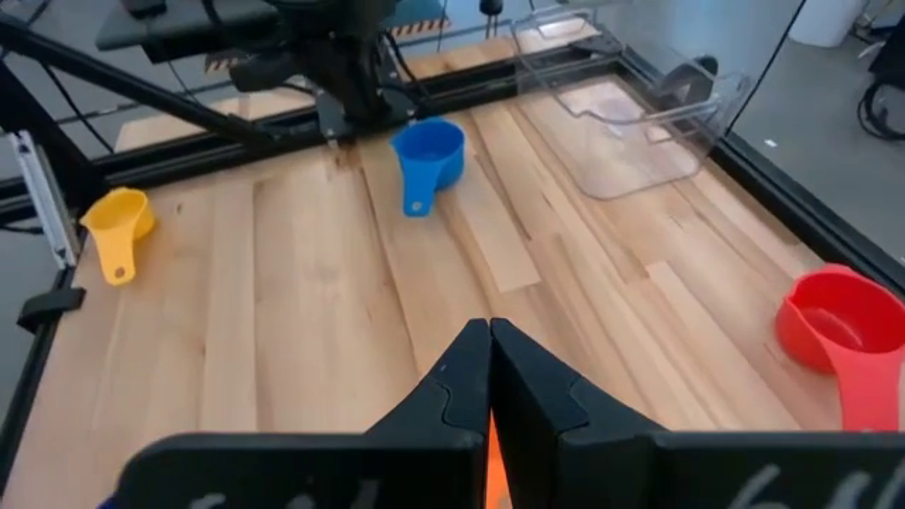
| remaining fingertip advance to the red measuring cup at column 840, row 317 (centimetres) | 23.7 |
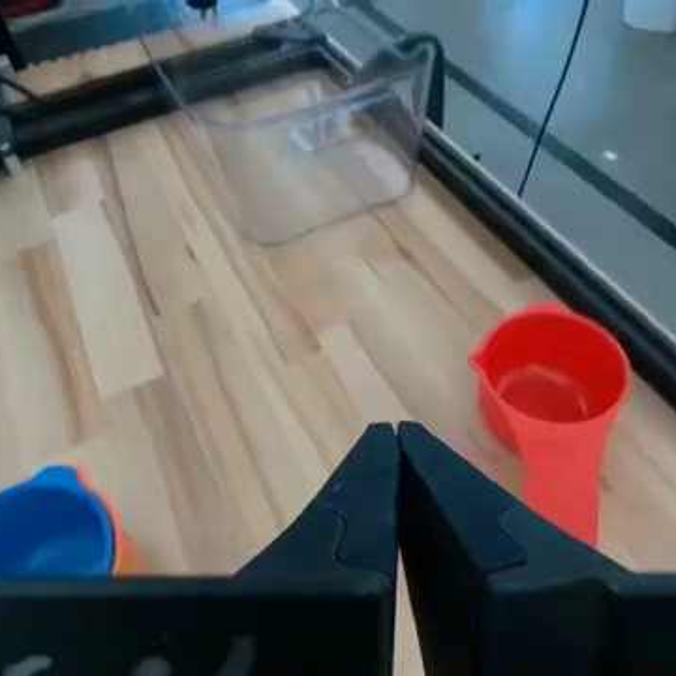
| remaining fingertip advance to the red cup at column 549, row 359 (centimetres) | 23.2 |
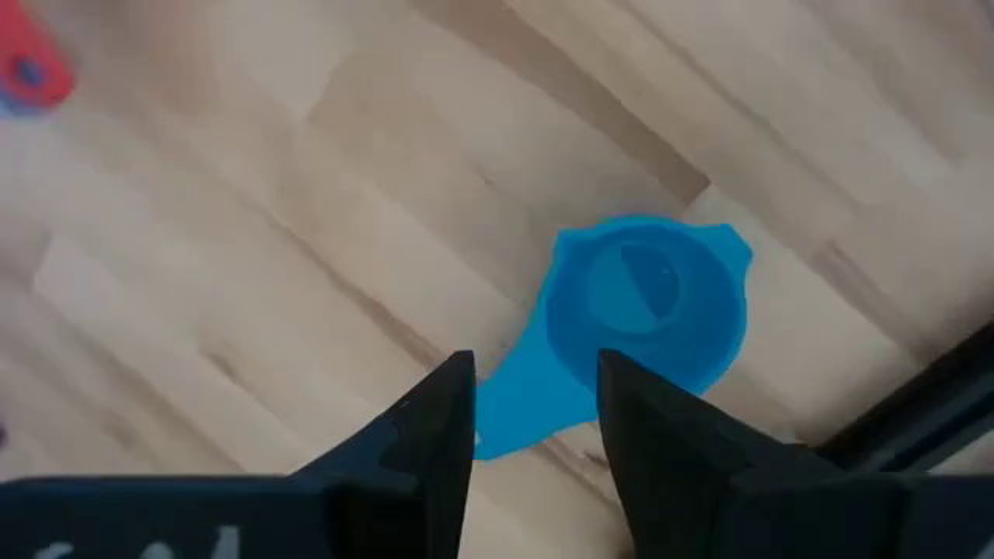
| remaining fingertip advance to the light blue cup at column 643, row 289 (centimetres) | 10.2 |
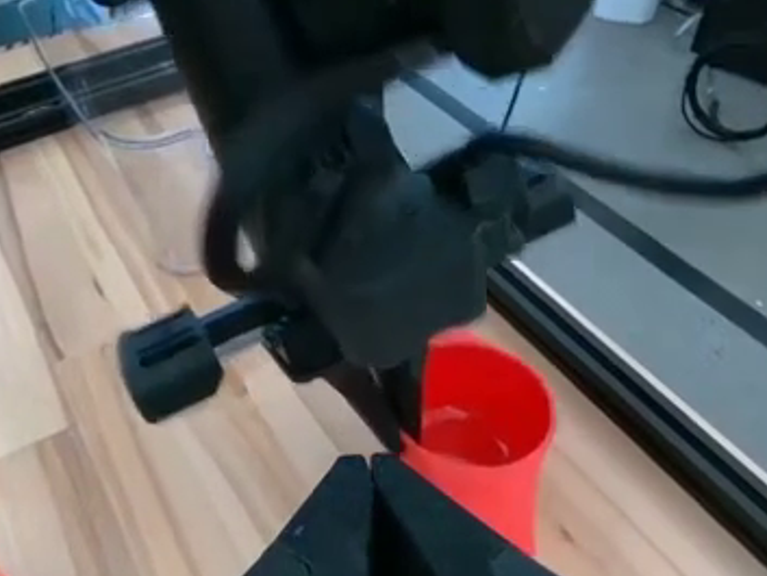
| remaining fingertip advance to the red cup at column 479, row 446 (centimetres) | 20.9 |
